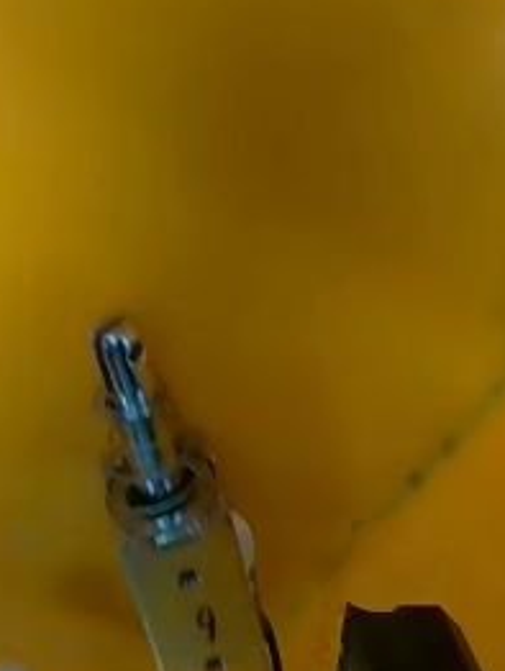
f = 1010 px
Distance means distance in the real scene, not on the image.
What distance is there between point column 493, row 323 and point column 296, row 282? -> 2.7 cm.
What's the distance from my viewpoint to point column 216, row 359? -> 12.4 cm.
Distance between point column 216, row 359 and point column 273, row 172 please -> 2.5 cm.
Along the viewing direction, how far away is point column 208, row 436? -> 13.0 cm.
